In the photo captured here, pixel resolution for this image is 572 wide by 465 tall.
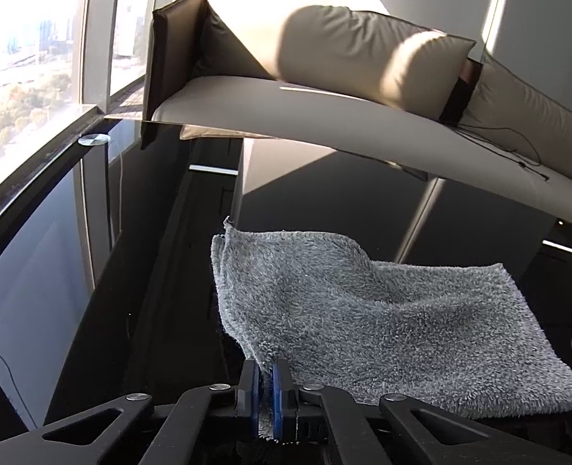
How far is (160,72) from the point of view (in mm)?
699

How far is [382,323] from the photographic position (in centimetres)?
21.7

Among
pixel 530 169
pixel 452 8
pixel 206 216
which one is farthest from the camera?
pixel 452 8

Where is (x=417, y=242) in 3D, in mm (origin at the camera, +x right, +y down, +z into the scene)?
(127, 8, 351)

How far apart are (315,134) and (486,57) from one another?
1073 millimetres

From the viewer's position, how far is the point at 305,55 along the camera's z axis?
45.08 inches

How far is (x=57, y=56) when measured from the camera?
1481mm

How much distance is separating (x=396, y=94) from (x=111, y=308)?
4.212 ft

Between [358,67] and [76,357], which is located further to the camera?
[358,67]

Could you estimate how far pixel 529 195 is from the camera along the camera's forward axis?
0.935 metres

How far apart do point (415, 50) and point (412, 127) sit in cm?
39.7

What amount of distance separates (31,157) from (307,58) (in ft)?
3.741

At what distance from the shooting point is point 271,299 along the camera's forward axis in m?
0.213

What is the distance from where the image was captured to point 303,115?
2.780 feet

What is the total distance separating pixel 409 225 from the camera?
37.6 centimetres

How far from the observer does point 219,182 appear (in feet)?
1.194

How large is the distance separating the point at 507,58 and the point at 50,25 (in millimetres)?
2127

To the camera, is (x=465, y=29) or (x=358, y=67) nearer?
(x=358, y=67)

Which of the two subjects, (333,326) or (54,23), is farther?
(54,23)

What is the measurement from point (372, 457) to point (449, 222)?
0.393m

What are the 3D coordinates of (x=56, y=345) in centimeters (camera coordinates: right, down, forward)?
(-12.7, 6.0, 17.5)

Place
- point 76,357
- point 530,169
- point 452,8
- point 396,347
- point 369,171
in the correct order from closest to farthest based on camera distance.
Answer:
point 76,357
point 396,347
point 369,171
point 530,169
point 452,8

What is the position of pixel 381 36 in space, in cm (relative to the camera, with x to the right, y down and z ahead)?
(33.2, -69.0, 116.1)
